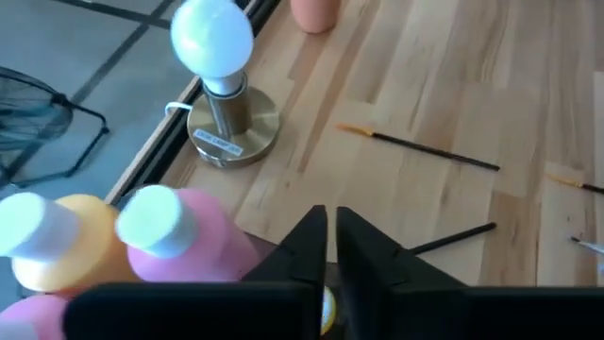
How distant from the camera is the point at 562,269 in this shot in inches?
10.06

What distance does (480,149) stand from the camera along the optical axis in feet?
1.029

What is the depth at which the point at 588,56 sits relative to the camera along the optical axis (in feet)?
1.183

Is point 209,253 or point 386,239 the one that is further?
point 209,253

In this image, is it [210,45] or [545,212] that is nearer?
[210,45]

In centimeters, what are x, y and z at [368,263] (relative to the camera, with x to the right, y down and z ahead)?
(1.4, 2.0, 6.7)

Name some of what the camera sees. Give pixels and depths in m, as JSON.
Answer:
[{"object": "yellow bottle", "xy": [70, 250], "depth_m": 0.142}]

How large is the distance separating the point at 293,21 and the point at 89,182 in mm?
1306

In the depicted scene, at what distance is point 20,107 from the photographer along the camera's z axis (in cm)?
112.9

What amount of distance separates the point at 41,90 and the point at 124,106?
1.396 ft

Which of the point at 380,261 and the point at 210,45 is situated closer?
the point at 380,261

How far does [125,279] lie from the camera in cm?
16.6

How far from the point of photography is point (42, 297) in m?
0.140

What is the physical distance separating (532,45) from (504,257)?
0.279 m

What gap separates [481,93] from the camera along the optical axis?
347mm

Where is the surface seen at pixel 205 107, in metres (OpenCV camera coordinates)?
(-0.107, -0.070, 0.329)

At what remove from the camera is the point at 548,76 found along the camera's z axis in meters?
0.351

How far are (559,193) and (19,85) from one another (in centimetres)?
148.1
